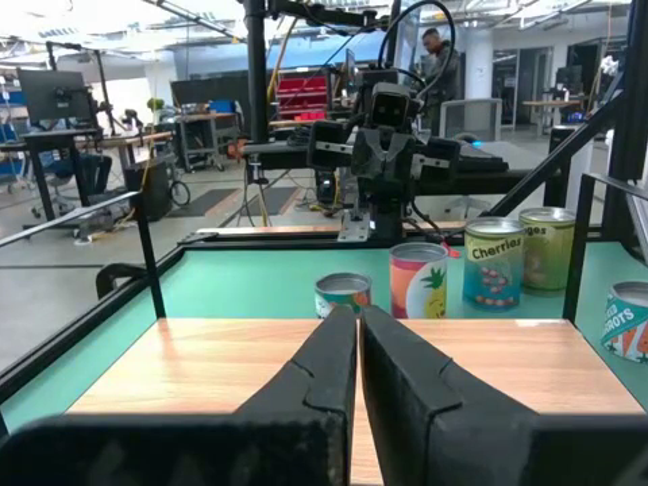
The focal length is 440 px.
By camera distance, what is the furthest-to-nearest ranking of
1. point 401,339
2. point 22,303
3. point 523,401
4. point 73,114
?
point 73,114 > point 22,303 > point 523,401 > point 401,339

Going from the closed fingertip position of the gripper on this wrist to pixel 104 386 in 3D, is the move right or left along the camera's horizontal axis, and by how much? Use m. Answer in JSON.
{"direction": "left", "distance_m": 0.183}

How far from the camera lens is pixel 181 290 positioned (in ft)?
2.077

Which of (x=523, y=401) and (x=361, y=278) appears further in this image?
(x=361, y=278)

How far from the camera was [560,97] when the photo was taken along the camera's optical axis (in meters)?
4.502

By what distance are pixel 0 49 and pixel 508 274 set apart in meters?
6.322

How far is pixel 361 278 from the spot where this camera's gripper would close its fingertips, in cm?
38.4

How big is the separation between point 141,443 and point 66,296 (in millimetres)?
3319

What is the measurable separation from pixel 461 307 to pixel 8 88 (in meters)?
6.244

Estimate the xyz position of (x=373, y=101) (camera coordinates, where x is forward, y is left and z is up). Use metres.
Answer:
(0.565, -0.063, 0.181)

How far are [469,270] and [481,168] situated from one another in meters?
0.594

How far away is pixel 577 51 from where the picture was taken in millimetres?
4450

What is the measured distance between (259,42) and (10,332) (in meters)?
2.304

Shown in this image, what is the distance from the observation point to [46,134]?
12.411 ft

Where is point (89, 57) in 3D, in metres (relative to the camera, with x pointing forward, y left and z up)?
(5.045, 2.743, 2.171)

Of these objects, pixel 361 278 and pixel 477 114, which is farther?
pixel 477 114

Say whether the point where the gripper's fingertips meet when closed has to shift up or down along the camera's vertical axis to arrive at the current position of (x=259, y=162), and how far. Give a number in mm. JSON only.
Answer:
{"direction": "up", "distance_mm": 237}

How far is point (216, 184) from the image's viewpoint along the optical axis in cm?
528.8

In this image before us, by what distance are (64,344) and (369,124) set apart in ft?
1.481

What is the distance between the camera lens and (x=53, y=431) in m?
0.035

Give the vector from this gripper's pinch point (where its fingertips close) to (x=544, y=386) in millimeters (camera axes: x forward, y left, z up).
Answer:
(202, -149, -83)

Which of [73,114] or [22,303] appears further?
[73,114]

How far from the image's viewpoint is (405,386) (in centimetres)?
6.7

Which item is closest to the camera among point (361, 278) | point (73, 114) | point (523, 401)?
point (523, 401)

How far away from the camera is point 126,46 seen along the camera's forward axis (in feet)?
16.515

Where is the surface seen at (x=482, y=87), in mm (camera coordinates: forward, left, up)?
(4620, -1665, 1639)

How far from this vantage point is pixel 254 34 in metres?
1.136
